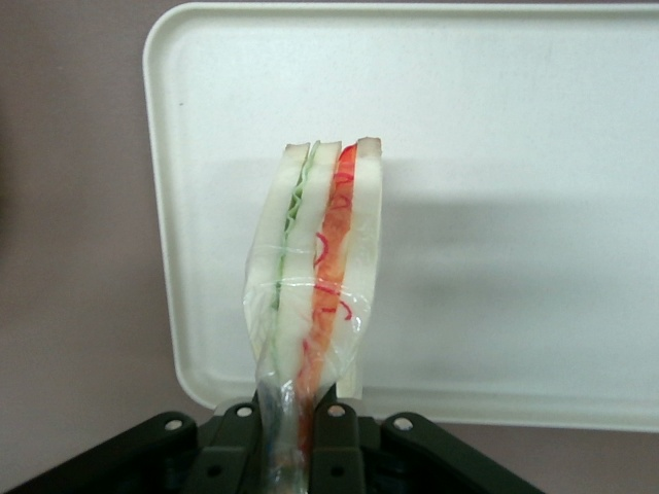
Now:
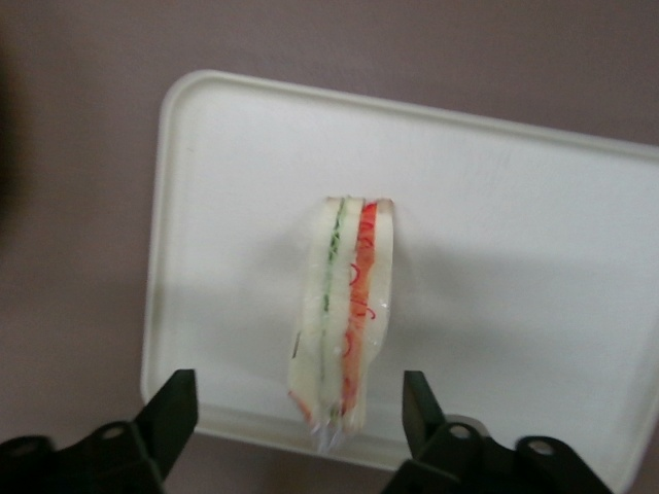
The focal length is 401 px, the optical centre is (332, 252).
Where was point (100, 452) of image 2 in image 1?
on the gripper
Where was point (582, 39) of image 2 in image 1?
out of view
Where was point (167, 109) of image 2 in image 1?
[146, 58]
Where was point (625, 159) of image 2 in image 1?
out of view
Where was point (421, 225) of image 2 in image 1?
[457, 148]
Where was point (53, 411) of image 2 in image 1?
[90, 411]
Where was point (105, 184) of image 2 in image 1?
[94, 160]
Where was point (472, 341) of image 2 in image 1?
[528, 271]
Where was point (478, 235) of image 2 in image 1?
[523, 148]
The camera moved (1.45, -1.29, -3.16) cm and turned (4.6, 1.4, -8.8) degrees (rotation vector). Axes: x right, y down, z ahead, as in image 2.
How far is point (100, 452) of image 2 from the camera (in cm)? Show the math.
Match in image 1: it moves with the camera, so can't triangulate
Depth ≈ 9.9 cm
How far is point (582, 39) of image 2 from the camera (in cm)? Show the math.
Match in image 1: out of view, so can't triangulate
Depth ≈ 24.9 cm
